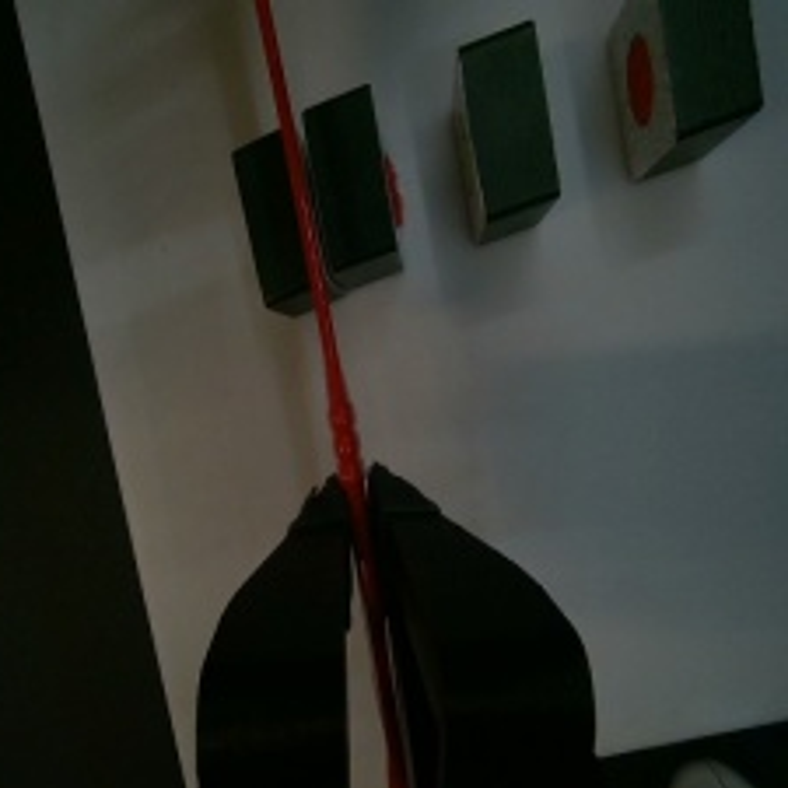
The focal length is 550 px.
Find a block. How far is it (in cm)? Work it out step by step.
Location: (688, 71)
Endpoints: (618, 92), (757, 72)
Span in pixels = √((757 - 618)² + (92 - 72)²) = 140 px
Actual span ≈ 3.6 cm
Distance = focal length × actual span / span in pixels = 550 × 3.6 / 140 = 14.1 cm
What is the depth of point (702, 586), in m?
0.182
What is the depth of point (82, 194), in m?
0.202
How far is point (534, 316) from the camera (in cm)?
18.2
